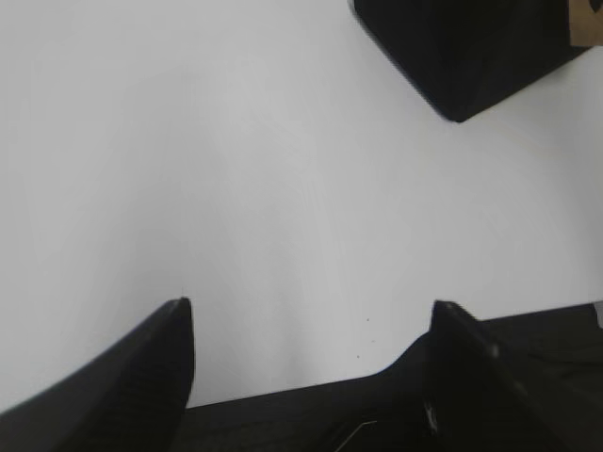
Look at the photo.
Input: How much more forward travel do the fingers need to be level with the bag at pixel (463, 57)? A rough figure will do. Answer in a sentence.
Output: Along the tool axis, the bag at pixel (463, 57) sits beyond the tool tip by 11 inches.
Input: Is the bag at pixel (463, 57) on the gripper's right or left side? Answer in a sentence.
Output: With respect to the fingers, the bag at pixel (463, 57) is located on the right.
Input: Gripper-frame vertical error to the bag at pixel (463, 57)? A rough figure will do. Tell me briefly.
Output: Go 2 inches up.
